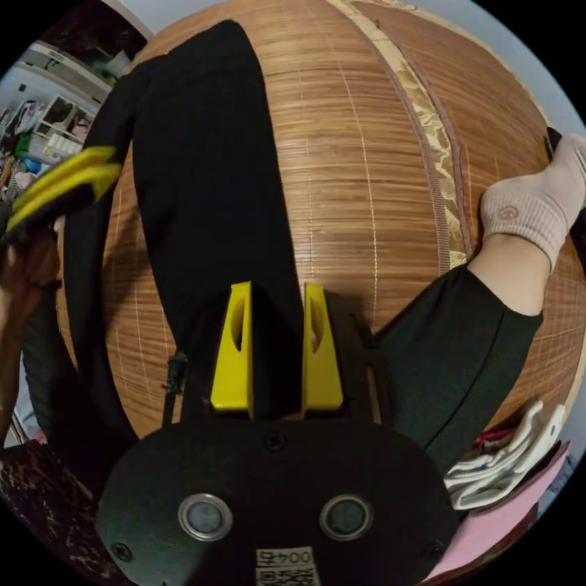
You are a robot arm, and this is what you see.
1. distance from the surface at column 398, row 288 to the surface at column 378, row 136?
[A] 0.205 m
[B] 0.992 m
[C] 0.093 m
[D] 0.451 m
[A] 0.205 m
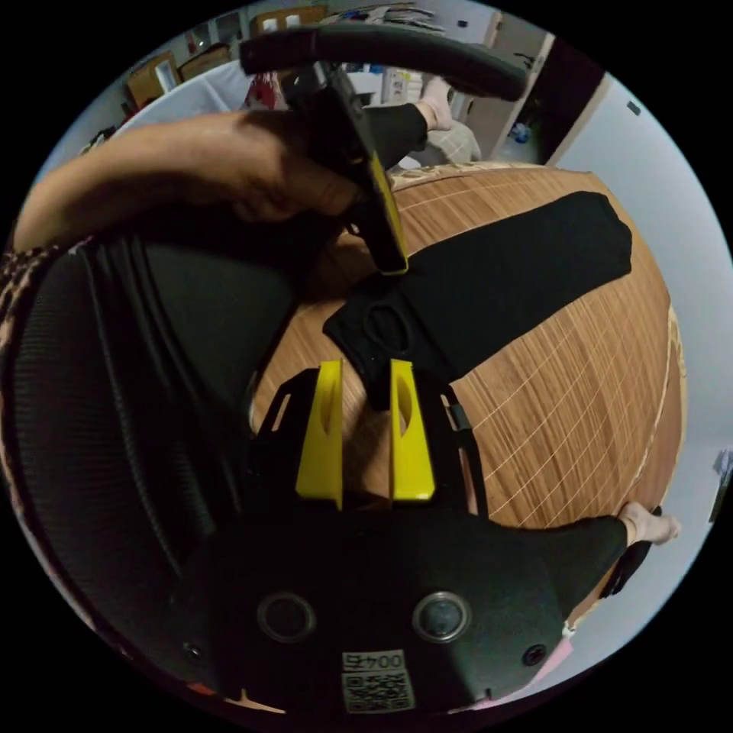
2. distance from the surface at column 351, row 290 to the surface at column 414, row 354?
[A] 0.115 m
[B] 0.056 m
[A] 0.115 m
